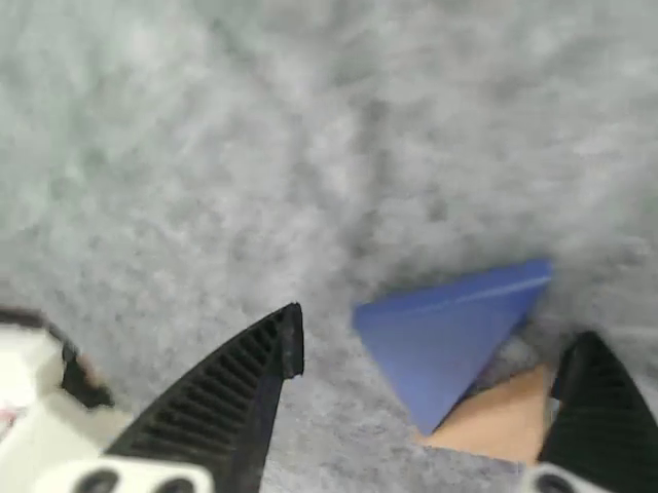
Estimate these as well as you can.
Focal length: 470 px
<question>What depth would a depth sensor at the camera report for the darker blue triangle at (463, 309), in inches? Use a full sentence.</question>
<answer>The depth at the darker blue triangle at (463, 309) is 4.5 inches.</answer>
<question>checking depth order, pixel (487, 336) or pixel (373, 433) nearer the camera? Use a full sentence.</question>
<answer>Of pixel (487, 336) and pixel (373, 433), the one in front from the camera's view is pixel (487, 336).</answer>
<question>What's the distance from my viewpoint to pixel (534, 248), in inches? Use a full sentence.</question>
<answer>Measured from the camera, pixel (534, 248) is 4.2 inches away.</answer>
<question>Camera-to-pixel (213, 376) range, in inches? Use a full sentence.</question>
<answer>From the look of it, pixel (213, 376) is 4.0 inches from the camera.</answer>
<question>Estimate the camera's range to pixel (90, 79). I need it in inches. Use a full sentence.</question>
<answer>Pixel (90, 79) sits 4.6 inches from the camera.</answer>
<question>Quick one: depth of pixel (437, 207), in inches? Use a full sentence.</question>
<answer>The camera's distance to pixel (437, 207) comes out to 4.2 inches.</answer>
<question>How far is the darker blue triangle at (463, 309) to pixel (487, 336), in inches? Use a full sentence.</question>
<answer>Going straight from the darker blue triangle at (463, 309) to pixel (487, 336) covers 0.4 inches.</answer>
